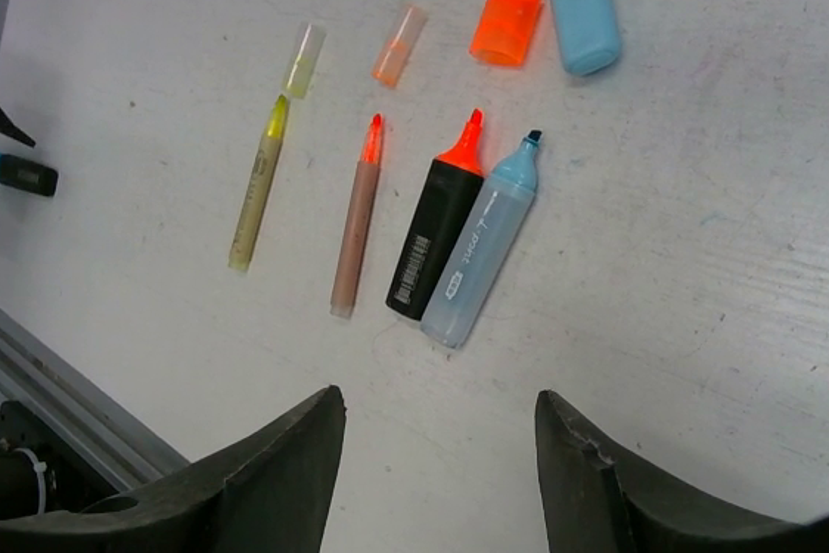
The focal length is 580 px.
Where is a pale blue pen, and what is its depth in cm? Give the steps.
Pixel: (509, 190)
Endpoints: (437, 341), (538, 129)
Span in pixels = sqrt((538 - 437)**2 + (341 - 129)**2) = 235 px
Real span ~ 10.3 cm
Depth = focal length * real span / span in pixels = 580 * 10.3 / 235 = 25.4 cm
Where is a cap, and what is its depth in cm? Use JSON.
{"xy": [512, 6], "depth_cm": 25.3}
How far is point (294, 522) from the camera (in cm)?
11.0
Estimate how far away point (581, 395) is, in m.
0.24
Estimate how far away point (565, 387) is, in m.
0.25
